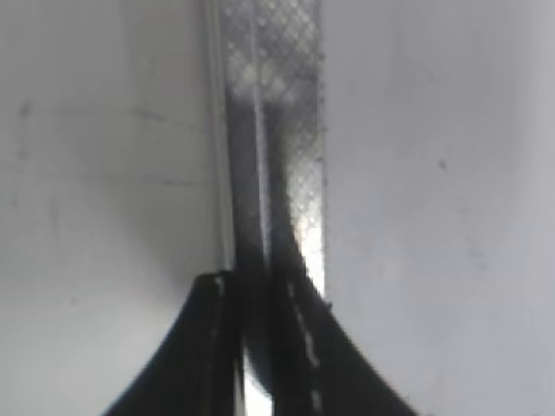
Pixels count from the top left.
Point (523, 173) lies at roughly 0.13 metres from the camera.
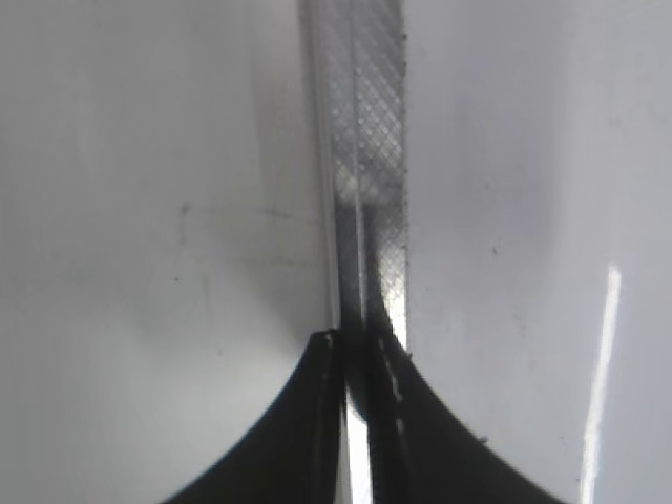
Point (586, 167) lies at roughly 0.12 metres from the camera.
